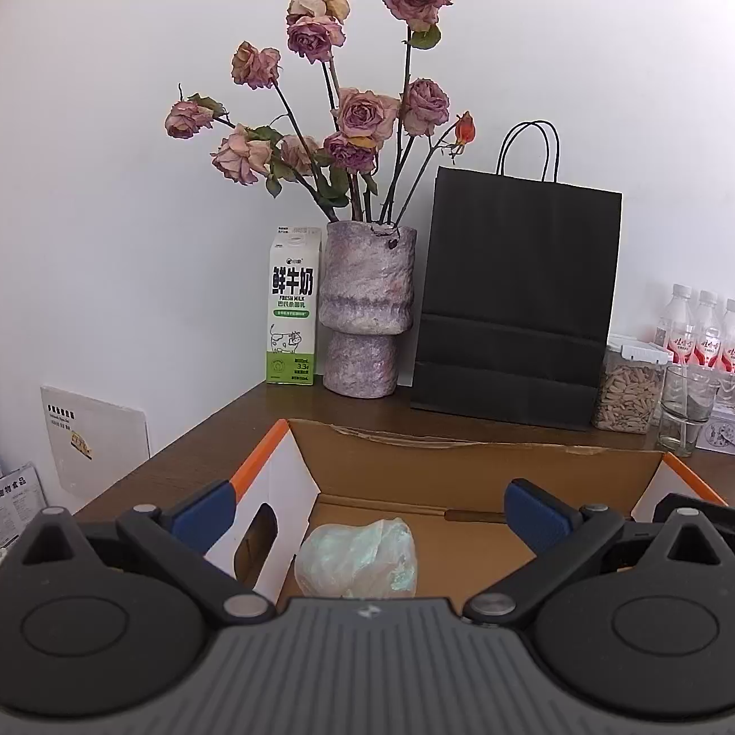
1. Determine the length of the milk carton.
Roughly 9.2 in at its longest.
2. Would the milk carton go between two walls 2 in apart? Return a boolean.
False
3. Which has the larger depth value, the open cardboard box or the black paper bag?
The black paper bag, it's more distant.
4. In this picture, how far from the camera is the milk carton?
Depth: 23.6 in.
